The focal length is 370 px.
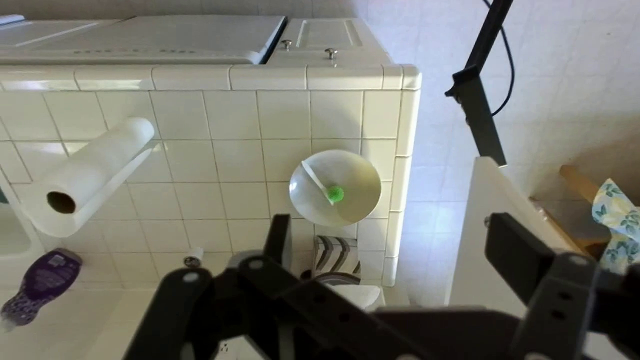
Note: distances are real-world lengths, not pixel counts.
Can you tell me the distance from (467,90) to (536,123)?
1.589 m

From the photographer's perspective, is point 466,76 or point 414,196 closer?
point 466,76

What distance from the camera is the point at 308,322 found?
8.4 centimetres

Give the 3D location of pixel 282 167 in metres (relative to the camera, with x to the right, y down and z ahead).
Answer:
(-0.092, -0.035, 0.853)

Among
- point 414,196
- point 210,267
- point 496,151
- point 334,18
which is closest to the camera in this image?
point 496,151

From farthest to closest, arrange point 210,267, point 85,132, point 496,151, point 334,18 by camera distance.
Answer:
point 334,18 > point 210,267 > point 85,132 > point 496,151

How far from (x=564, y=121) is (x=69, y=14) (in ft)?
7.585

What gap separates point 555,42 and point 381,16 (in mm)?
781

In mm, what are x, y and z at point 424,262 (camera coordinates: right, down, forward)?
(641, 505, 2298)

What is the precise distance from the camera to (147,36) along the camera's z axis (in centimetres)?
104.3

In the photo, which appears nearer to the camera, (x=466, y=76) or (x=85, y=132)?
(x=466, y=76)

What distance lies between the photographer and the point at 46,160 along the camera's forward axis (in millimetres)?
848

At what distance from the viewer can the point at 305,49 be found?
36.91 inches

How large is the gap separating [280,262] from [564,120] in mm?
2094

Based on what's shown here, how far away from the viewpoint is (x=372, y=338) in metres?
0.076

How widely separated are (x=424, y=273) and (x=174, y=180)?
1.877 meters

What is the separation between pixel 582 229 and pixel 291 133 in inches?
83.06

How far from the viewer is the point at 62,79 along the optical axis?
745 millimetres

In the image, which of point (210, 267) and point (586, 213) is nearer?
point (210, 267)

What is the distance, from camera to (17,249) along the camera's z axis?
3.308ft

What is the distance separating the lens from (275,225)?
14.5 centimetres

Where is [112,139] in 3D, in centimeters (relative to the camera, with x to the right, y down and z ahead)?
(-39.4, -8.1, 69.0)

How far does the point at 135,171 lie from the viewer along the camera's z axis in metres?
0.858
